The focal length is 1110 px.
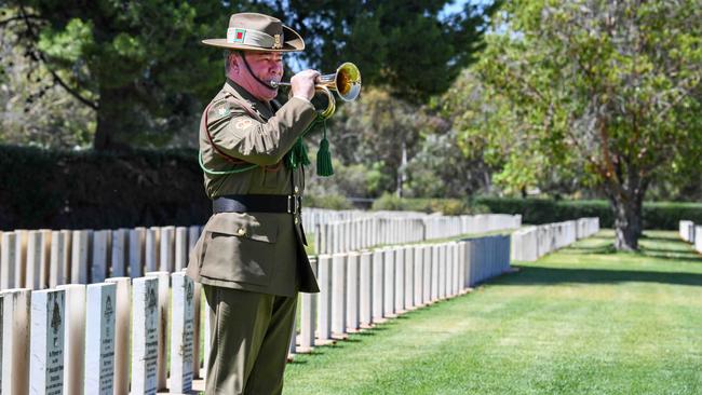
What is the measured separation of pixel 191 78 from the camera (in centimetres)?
1875

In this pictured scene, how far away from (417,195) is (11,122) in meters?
33.8

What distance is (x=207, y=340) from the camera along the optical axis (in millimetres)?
7402

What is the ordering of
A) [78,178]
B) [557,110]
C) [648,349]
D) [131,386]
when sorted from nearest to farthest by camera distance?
[131,386], [648,349], [78,178], [557,110]

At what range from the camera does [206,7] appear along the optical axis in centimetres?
1872

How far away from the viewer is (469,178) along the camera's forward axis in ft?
241

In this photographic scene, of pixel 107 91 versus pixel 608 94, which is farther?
pixel 608 94

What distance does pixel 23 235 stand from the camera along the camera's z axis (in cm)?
1316

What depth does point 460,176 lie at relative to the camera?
73.2 meters

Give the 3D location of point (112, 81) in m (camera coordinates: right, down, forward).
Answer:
(-4.03, -1.96, 18.75)

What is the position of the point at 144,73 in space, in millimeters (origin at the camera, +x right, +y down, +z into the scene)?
(-3781, -2261, 20281)

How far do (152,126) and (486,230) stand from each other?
2516 cm

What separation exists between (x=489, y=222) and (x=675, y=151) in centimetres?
1747

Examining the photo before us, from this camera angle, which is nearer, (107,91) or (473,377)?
(473,377)

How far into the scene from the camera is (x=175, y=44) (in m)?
18.3

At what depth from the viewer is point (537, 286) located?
19.4m

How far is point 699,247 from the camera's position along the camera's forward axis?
37125mm

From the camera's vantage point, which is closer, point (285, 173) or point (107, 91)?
point (285, 173)

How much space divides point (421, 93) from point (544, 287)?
6.39m

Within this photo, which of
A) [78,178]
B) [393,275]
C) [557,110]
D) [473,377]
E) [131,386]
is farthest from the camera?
[557,110]

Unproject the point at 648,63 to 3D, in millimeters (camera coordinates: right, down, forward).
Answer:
(8164, -3690, 30438)

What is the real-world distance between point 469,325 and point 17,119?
34529mm

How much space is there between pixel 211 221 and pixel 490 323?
8.12 meters
